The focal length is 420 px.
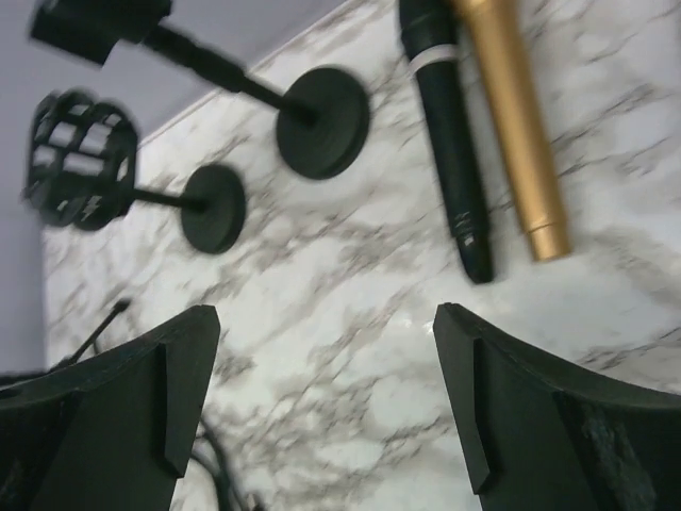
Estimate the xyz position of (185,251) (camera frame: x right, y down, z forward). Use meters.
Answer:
(-0.200, -0.008, 0.528)

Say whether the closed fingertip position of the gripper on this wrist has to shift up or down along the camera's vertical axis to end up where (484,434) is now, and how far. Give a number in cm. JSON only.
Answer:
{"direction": "down", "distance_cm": 2.4}

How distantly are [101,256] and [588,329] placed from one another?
66.9 cm

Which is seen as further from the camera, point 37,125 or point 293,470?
point 293,470

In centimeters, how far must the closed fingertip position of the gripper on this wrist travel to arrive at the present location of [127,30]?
19.3

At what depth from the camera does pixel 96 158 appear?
0.320 meters

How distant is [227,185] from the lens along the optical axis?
0.465 m

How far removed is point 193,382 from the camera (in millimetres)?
123

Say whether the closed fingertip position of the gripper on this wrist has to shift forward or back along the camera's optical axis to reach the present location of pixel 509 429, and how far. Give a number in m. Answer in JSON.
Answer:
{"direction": "back", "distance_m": 0.062}

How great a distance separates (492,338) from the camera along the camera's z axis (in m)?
0.104

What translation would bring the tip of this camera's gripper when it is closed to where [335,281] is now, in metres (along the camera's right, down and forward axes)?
(-0.001, 0.002, 0.241)

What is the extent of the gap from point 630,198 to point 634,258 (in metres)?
0.038

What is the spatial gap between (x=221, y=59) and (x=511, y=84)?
0.662 feet

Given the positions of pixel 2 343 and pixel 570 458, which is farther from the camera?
pixel 2 343

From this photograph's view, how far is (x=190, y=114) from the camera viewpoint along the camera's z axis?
0.540m

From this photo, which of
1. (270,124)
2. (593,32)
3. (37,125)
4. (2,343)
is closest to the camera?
(593,32)

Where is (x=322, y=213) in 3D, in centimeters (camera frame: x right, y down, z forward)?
(-2.0, -4.3, 40.3)

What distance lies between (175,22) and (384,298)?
0.343 meters

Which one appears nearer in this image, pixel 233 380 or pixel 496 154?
pixel 496 154

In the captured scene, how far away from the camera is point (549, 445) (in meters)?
0.069

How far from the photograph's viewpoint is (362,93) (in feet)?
1.219

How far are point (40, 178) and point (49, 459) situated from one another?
30.5 cm

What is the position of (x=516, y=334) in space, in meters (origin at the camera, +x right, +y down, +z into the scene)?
(0.123, 0.055, 0.295)

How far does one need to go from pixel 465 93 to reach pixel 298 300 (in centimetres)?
23.9

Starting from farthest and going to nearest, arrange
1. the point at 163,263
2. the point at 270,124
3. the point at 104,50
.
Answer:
the point at 163,263 → the point at 270,124 → the point at 104,50

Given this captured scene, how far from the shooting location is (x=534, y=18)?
0.300m

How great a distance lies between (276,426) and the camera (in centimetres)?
42.2
